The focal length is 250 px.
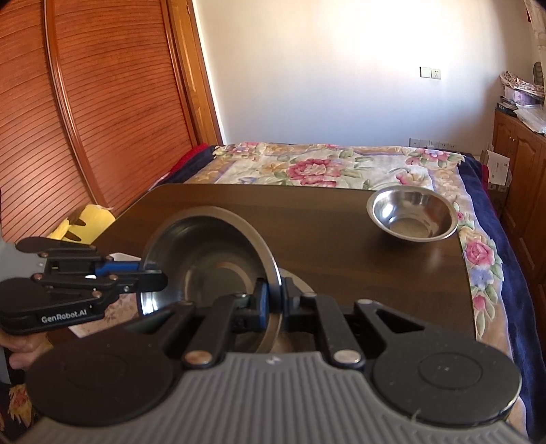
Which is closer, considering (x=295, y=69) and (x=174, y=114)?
(x=174, y=114)

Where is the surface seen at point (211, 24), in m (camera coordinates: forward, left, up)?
(1.747, 0.592, 1.848)

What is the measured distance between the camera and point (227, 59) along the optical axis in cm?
193.3

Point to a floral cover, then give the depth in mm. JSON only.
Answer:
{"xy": [324, 167], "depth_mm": 1165}

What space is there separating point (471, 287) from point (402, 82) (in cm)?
168.7

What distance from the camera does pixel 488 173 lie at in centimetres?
89.7

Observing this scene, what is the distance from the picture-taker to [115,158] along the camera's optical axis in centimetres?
92.9

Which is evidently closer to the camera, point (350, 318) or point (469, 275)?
point (350, 318)

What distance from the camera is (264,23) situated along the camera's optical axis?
5.327ft

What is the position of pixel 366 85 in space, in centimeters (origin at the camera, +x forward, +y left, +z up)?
(166.6, -71.7, 108.2)

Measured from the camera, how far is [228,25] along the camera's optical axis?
1713mm

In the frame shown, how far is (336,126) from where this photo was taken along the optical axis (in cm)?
197.0

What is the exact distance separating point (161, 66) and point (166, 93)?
156mm

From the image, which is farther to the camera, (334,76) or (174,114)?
(334,76)

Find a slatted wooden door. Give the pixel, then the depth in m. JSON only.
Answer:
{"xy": [85, 102], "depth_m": 0.718}

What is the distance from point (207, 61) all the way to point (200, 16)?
20.21 inches

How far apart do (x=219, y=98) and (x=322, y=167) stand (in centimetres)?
161.4

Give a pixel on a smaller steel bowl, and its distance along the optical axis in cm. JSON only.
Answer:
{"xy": [413, 218], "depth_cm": 34.1}

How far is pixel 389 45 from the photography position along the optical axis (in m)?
1.398

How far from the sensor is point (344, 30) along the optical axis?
1.459 metres
